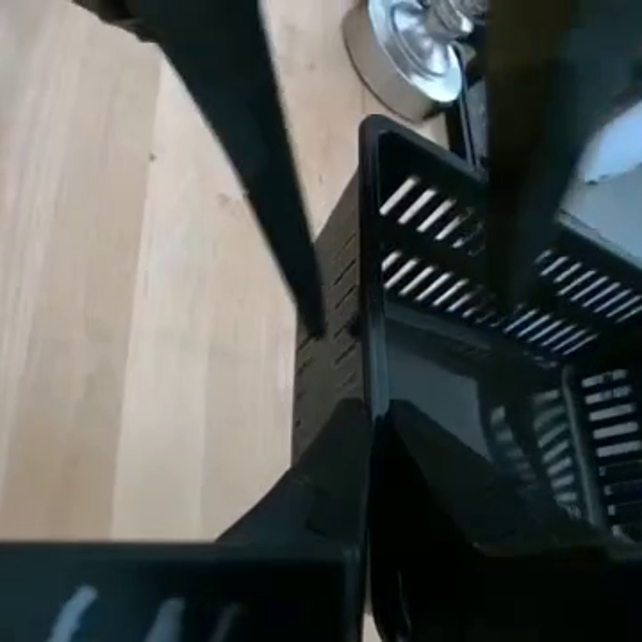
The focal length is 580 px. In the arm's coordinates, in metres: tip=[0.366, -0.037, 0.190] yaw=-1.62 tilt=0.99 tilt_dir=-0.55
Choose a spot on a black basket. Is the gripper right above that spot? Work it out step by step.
Black basket: pixel (576, 384)
Spot straight below the gripper: (71, 528)
Error right in the picture: about 0.153 m
Error up in the picture: about 0.054 m
Picture right, in the arm's axes = (cos(yaw), sin(yaw)) = (cos(-1.62), sin(-1.62)) = (-0.049, -0.999)
Picture up, in the arm's axes = (-sin(yaw), cos(yaw)) = (0.999, -0.049)
Move = error right * picture right + error up * picture up = 0.153 * (-0.049, -0.999) + 0.054 * (0.999, -0.049) = (0.046, -0.155) m
Target = tip + move = (0.366, -0.037) + (0.046, -0.155) = (0.412, -0.192) m
Distance to move = sqrt(0.046^2 + (-0.155)^2) = 0.162 m
Lined up (within 0.02 m)? 0.162 >= 0.02, so no
